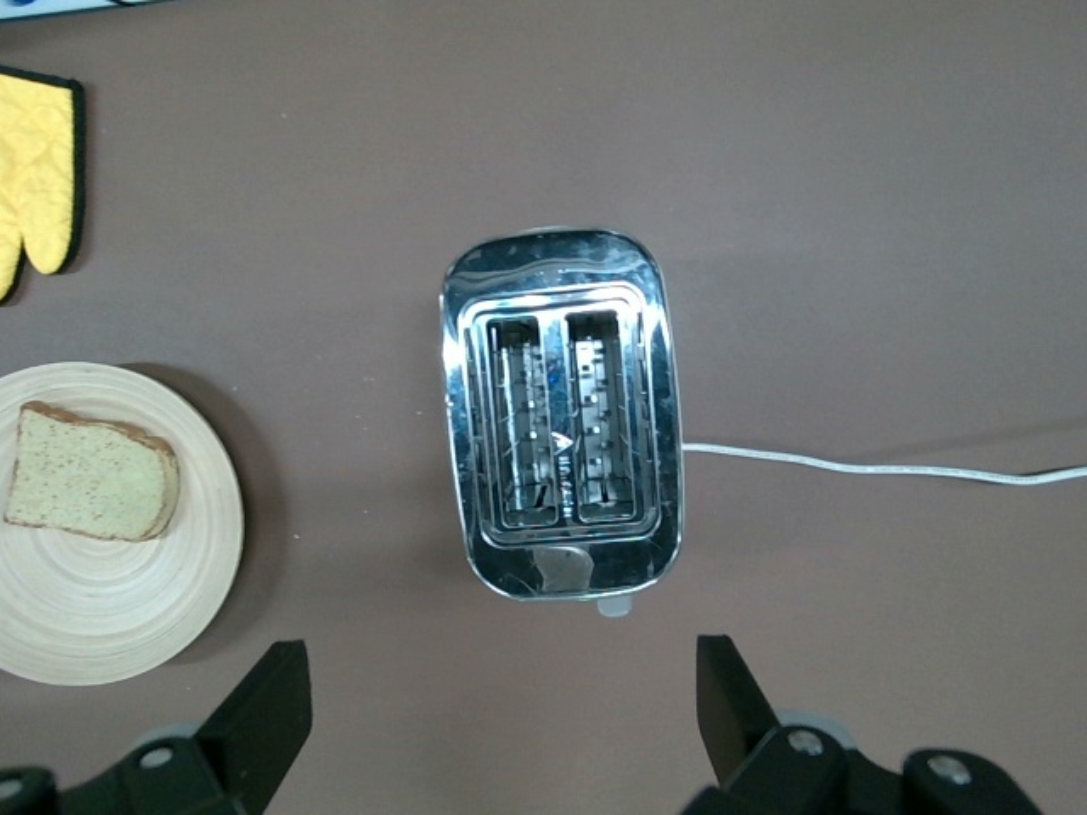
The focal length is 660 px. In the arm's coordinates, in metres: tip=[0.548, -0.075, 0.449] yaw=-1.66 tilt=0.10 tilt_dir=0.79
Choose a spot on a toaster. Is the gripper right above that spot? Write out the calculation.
Toaster: at (563, 435)
Spot straight below the gripper: (560, 478)
Error right in the image ≈ 0.001 m
Error up in the image ≈ 0.029 m
Image right, in the arm's axes = (cos(yaw), sin(yaw)) = (cos(-1.66), sin(-1.66)) = (-0.089, -0.996)
Image up, in the arm's axes = (-sin(yaw), cos(yaw)) = (0.996, -0.089)
Move = error right × image right + error up × image up = 0.001 × (-0.089, -0.996) + 0.029 × (0.996, -0.089) = (0.029, -0.004) m
New position = tip + move = (0.548, -0.075) + (0.029, -0.004) = (0.577, -0.079) m
Length of the move = √(0.029² + (-0.004)²) = 0.029 m
Lined up (within 0.02 m)? 0.029 ≥ 0.02, so no
